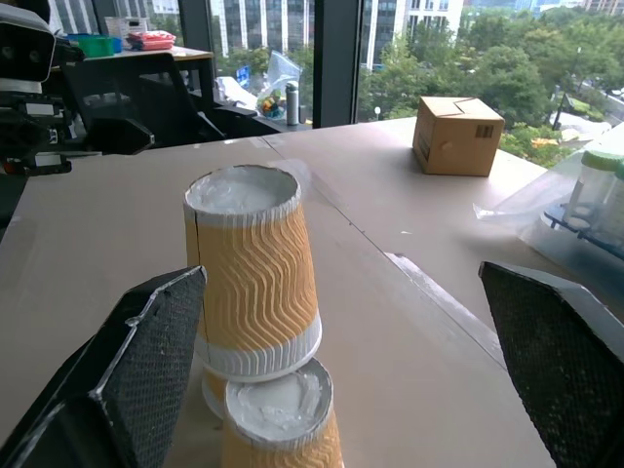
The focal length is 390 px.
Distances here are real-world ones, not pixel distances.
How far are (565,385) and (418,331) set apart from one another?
26.4 cm

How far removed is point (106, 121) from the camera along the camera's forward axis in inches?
11.23

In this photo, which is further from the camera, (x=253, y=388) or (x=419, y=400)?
(x=419, y=400)

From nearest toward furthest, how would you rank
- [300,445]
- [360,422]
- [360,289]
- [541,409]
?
[541,409]
[300,445]
[360,422]
[360,289]

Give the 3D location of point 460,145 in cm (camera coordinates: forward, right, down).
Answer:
(55.3, 22.2, -13.3)

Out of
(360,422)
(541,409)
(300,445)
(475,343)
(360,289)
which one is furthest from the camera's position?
(360,289)

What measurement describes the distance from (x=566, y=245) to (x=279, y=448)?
342mm

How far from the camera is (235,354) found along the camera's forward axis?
0.188 m

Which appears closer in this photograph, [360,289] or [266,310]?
[266,310]

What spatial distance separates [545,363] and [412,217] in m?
0.417

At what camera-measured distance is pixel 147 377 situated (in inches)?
2.67

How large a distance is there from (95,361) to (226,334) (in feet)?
0.423

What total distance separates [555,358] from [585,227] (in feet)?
1.166

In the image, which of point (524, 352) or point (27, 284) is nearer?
point (524, 352)

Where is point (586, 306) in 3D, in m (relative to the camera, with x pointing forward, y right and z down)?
(0.068, 0.050, 0.012)

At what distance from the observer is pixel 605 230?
0.337m

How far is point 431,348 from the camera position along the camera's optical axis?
0.307 m

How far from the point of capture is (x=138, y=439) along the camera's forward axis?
64 millimetres

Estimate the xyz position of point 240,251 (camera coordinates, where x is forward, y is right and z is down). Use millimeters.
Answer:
(171, -30, 6)

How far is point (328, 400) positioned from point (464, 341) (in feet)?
0.564

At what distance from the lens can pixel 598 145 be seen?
35.3 centimetres

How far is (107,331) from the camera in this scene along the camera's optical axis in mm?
66

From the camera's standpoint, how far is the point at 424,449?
0.238 metres
